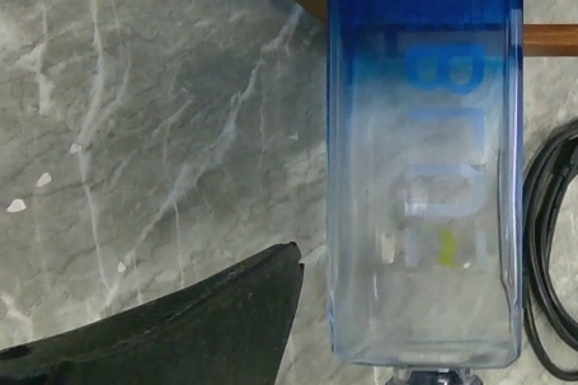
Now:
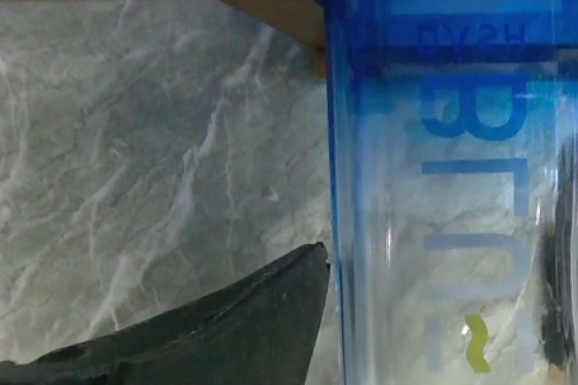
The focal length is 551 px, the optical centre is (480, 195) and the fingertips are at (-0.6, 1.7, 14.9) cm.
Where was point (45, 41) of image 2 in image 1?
[144, 10]
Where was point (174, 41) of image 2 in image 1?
[229, 16]
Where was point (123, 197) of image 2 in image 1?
[188, 122]
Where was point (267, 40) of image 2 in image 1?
[295, 20]
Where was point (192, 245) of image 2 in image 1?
[233, 164]
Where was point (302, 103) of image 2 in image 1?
[319, 69]
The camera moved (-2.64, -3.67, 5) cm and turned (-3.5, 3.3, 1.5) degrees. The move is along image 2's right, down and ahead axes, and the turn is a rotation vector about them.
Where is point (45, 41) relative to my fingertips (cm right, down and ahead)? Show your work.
In image 1: (144, 10)
Lens distortion: small
Without the rotation = (144, 10) rotated by (3.5, -3.3, -1.5) degrees = (85, -26)
Shift in y = -26 − 41 = -67 px
Pixels from centre = -26 − 195 = -221 px
Depth = (focal length × move down − pixels from centre × move ahead) / shift = (551 × (-3.67) − (-221) × 5) / (-67) = (-2022.17 − (-1105)) / (-67) = -917.17 / (-67) = 13.7 cm
Right of the camera ≈ -11.0 cm
Down from the camera ≈ -3.9 cm
Offset = (right, down, depth) − fingertips = (-11.0, -3.9, 13.7) − (-0.6, 1.7, 14.9) = (-10.4, -5.6, -1.2) cm
Between the fingers? no
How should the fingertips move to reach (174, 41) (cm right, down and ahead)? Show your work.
In image 1: (229, 16)
Lens distortion: small
Without the rotation = (229, 16) rotated by (3.5, -3.3, -1.5) degrees = (178, -20)
Shift in y = -20 − 41 = -61 px
Pixels from centre = -20 − 195 = -215 px
Depth = (focal length × move down − pixels from centre × move ahead) / shift = (551 × (-3.67) − (-215) × 5) / (-61) = (-2022.17 − (-1075)) / (-61) = -947.17 / (-61) = 15.5 cm
Right of the camera = (x − centre x) × depth / focal length = (174 − 480) × 15.5 / 551 = -8.6 cm
Down from the camera = (y − centre y) × depth / focal length = (41 − 195) × 15.5 / 551 = -4.3 cm
Offset = (right, down, depth) − fingertips = (-8.6, -4.3, 15.5) − (-0.6, 1.7, 14.9) = (-8.0, -6.0, 0.6) cm
Between the fingers? no
